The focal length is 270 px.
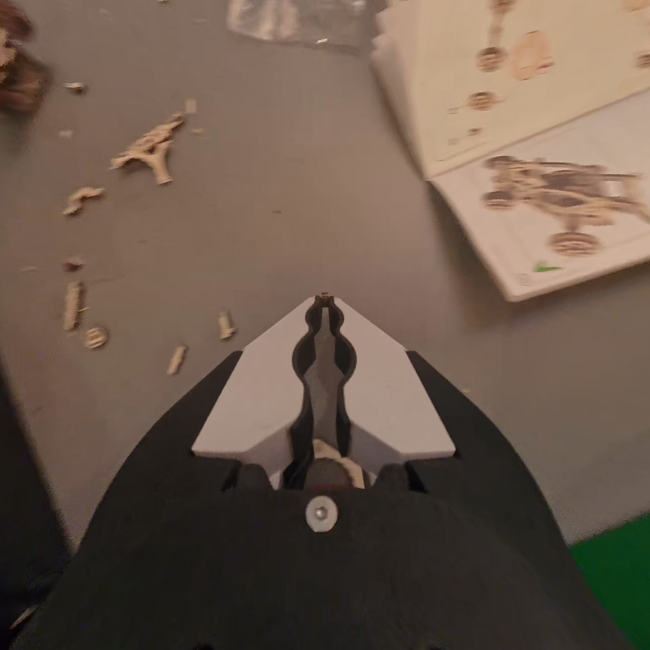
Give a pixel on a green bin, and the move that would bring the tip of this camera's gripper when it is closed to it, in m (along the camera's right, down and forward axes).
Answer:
(615, 580), offset (0.120, 0.121, -0.039)

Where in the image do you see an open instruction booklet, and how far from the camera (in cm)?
[527,140], 14.8 cm

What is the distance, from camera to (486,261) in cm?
13.0

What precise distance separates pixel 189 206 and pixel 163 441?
0.168m

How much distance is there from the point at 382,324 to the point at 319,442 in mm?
78

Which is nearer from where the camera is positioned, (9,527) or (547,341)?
(547,341)

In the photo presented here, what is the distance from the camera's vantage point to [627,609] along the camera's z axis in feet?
0.335

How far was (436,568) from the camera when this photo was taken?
0.141 ft

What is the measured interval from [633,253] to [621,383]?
68 millimetres

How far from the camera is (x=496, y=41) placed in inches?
5.22

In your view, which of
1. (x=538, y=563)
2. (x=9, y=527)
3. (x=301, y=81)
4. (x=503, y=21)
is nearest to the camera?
(x=538, y=563)

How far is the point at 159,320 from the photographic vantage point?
0.595ft

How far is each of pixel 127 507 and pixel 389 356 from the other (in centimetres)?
7.6

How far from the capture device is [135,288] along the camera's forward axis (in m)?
0.185

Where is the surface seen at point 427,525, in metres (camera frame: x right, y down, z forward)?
(0.018, 0.035, 0.048)

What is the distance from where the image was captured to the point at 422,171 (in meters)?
0.163

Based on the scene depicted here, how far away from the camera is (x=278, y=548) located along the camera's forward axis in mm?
45

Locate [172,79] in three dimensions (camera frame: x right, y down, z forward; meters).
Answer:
(-0.107, -0.172, 0.191)

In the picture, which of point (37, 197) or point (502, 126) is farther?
point (37, 197)
